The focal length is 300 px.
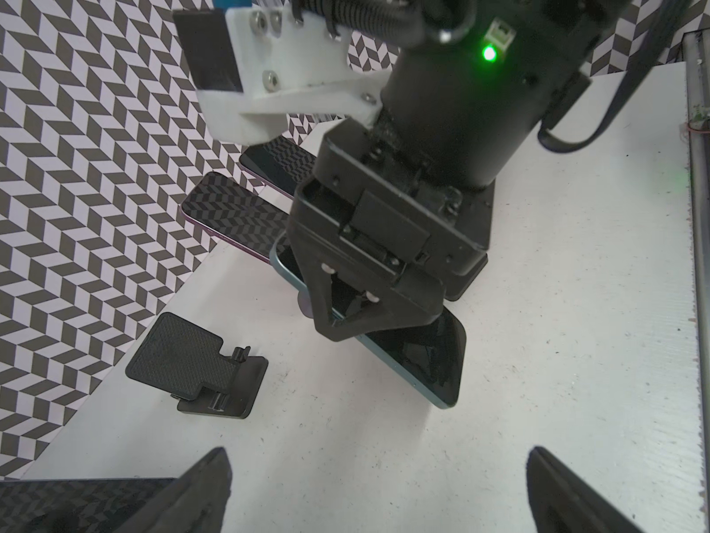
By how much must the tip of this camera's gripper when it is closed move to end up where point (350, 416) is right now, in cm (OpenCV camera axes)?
(-0.8, 8.2, 19.6)

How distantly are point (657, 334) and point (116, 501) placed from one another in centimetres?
45.4

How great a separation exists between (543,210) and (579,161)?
9.0 cm

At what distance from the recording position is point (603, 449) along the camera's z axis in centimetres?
19.4

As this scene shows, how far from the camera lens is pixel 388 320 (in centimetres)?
12.2

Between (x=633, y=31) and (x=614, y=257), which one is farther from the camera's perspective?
(x=633, y=31)

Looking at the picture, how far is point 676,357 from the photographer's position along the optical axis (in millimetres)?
210

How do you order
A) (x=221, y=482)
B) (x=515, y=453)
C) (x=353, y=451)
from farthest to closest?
1. (x=353, y=451)
2. (x=515, y=453)
3. (x=221, y=482)

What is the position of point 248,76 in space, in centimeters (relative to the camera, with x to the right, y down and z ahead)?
(-4.2, -7.1, 13.0)

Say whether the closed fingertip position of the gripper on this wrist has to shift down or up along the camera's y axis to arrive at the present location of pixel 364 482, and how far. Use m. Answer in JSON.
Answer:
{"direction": "down", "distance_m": 0.117}

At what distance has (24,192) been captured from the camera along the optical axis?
1.474 ft

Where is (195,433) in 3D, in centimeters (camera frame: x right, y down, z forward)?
(-19.2, 19.0, 35.7)

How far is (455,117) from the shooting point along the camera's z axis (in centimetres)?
9.5

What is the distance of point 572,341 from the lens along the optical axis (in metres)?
0.247

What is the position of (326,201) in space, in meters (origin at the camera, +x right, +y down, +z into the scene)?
(-0.009, -0.020, 0.106)

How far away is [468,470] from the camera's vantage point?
219mm

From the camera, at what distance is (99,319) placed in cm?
51.7

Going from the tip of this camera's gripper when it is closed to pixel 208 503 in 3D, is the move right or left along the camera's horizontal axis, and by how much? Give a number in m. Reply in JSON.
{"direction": "left", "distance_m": 0.044}

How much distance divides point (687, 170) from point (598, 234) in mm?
120

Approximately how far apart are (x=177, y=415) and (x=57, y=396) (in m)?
0.254

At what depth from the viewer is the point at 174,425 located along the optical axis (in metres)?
0.376

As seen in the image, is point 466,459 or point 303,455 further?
point 303,455

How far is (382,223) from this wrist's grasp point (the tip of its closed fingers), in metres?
0.072

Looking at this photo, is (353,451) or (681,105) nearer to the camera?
(353,451)

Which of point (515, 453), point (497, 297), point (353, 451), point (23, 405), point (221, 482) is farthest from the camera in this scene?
point (23, 405)

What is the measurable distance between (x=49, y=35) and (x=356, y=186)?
61.1 centimetres

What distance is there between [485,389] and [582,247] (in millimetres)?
178
